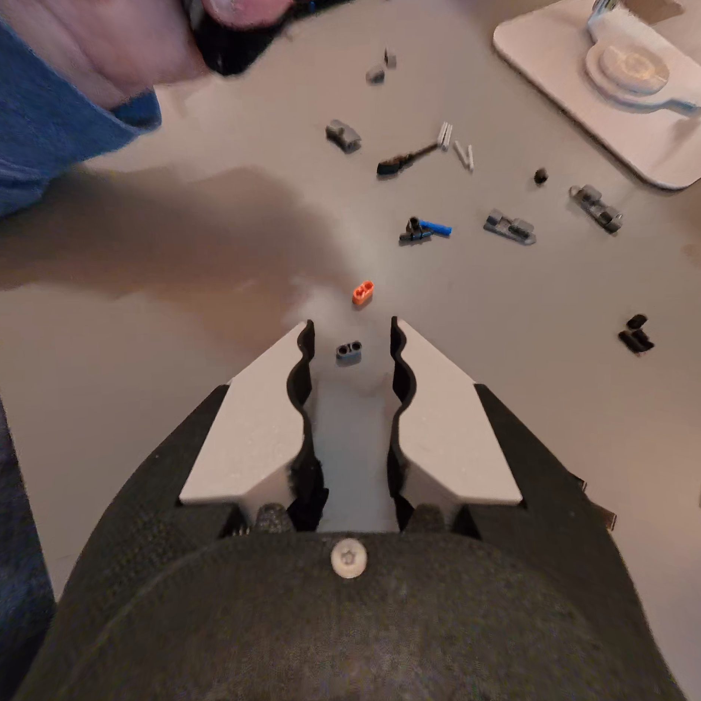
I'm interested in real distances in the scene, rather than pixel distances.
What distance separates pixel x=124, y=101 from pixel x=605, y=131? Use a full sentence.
Taking depth into account, pixel x=124, y=101 and pixel x=605, y=131 are 355 millimeters apart.
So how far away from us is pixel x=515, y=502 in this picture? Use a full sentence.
Along the camera's viewing axis, pixel x=515, y=502 is 62 millimeters out.
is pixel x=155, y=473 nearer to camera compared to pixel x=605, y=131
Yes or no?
Yes.
